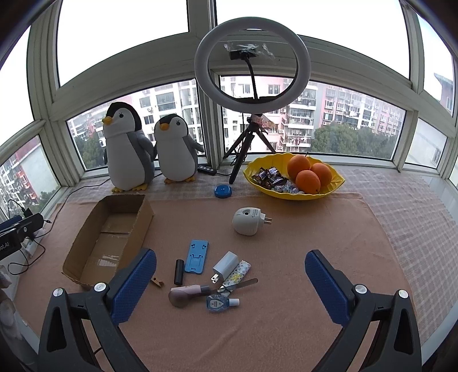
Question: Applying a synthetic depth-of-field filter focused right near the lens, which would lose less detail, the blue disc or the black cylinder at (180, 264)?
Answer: the black cylinder

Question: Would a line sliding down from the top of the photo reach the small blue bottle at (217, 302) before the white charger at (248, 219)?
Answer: no

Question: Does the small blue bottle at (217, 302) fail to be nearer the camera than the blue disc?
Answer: no

